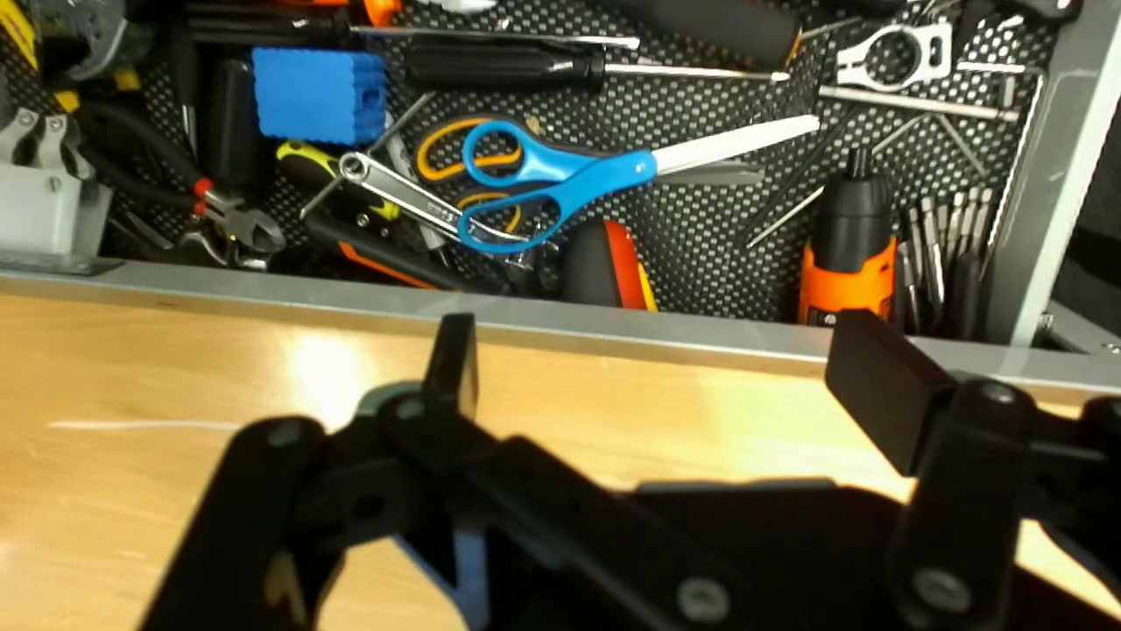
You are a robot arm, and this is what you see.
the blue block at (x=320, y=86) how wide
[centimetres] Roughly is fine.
about 5 cm
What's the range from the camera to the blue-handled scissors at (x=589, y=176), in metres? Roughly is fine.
about 0.39 m
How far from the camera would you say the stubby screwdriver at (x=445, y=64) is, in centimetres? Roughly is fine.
about 37 cm
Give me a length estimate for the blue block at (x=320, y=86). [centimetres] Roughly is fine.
about 7 cm
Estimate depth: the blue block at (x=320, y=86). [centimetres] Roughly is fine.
about 36 cm
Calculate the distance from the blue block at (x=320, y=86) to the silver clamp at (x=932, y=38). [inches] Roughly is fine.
about 13 in
